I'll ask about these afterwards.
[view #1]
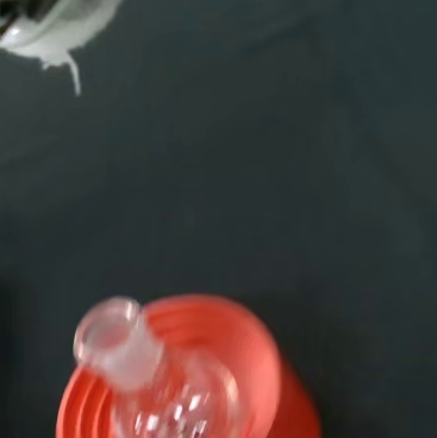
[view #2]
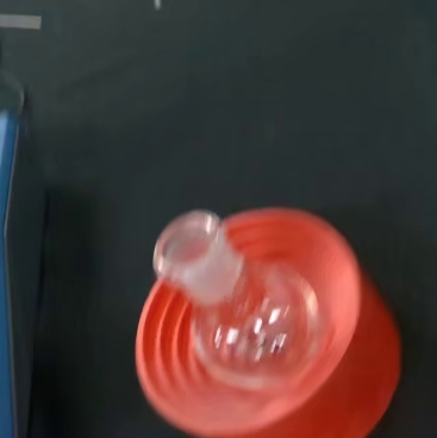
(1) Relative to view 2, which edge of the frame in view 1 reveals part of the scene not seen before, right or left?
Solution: right
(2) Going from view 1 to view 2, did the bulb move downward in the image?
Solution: no
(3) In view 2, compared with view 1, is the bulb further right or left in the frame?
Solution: right
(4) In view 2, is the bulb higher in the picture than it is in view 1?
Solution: yes
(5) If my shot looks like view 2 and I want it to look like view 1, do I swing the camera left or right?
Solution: right
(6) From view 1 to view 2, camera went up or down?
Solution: down
